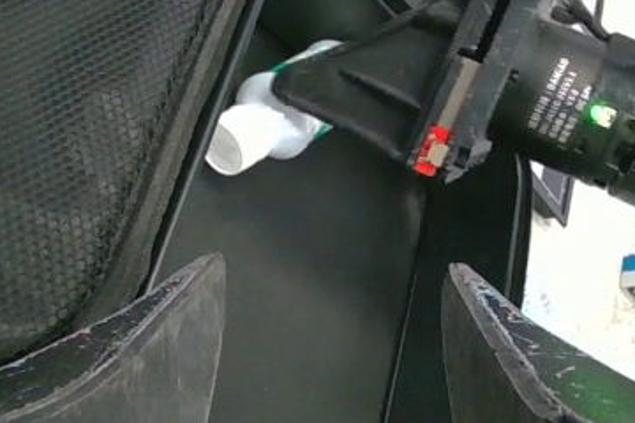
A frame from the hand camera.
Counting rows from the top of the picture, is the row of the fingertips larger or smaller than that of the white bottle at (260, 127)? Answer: Larger
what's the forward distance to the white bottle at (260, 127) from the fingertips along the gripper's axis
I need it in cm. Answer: 15.5 cm
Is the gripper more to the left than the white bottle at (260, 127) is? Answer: No
